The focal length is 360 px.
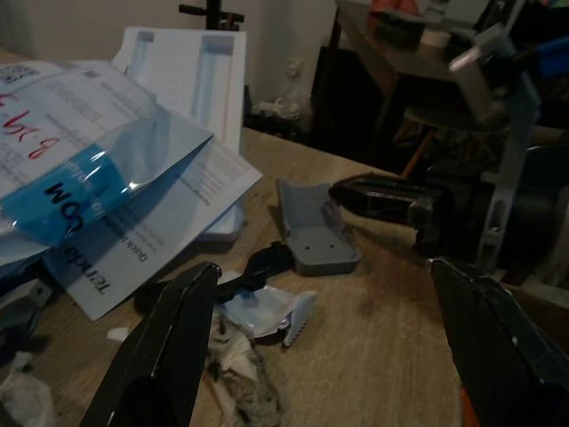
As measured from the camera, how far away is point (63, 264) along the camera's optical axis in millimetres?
212

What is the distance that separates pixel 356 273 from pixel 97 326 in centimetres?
16.4

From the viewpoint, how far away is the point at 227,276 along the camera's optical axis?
23.2cm

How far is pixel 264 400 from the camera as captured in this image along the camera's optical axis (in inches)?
6.81

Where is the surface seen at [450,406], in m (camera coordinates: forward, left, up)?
(0.191, -0.084, -0.098)

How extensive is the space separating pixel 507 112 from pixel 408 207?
74 millimetres

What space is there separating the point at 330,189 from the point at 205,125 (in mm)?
106

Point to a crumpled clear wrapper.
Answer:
(262, 310)

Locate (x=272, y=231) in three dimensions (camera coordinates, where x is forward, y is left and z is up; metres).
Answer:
(0.276, 0.013, -0.010)

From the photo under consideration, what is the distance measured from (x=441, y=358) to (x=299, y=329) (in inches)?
3.39

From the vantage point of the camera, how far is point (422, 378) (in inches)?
7.94

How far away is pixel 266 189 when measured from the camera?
31.6 centimetres

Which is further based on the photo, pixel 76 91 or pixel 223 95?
pixel 223 95

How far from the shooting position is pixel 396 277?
0.849 feet

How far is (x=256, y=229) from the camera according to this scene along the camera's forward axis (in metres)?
0.28

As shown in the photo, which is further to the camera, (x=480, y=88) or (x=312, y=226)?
(x=312, y=226)

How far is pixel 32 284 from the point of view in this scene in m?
0.16
